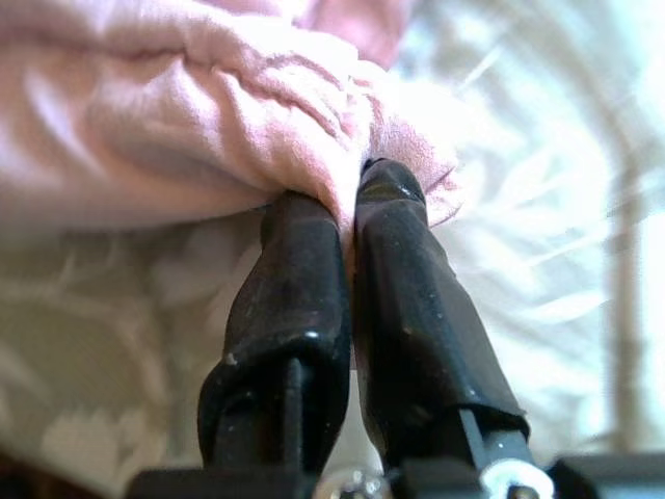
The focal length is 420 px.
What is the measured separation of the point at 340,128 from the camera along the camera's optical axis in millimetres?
82

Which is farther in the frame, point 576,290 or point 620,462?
point 576,290

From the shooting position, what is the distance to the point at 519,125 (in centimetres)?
19.7

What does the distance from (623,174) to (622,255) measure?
0.136 feet

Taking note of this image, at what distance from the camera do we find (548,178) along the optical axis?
19.0 cm

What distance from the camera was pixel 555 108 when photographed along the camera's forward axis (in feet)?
0.66

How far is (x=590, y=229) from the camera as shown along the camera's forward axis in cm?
18.6

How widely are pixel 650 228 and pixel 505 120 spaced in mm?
83

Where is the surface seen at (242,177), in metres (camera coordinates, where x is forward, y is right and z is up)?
(0.079, -0.016, 0.013)

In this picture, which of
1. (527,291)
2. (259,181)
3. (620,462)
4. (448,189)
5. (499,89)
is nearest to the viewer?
(620,462)

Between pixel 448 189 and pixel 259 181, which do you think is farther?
pixel 448 189

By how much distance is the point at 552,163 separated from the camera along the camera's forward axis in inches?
7.60

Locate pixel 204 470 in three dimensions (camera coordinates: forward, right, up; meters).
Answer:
(0.050, -0.015, -0.027)

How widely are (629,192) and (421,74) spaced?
113 mm

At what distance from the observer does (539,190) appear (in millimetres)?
188

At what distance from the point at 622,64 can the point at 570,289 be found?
12.9 centimetres

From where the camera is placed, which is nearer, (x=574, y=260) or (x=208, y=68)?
(x=208, y=68)

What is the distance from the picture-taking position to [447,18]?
0.21m

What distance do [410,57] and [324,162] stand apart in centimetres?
15.1

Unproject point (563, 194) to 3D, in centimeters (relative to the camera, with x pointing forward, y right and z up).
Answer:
(18.9, 10.8, 2.4)

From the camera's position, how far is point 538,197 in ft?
0.61

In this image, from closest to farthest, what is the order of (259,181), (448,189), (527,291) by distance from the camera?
(259,181) < (448,189) < (527,291)
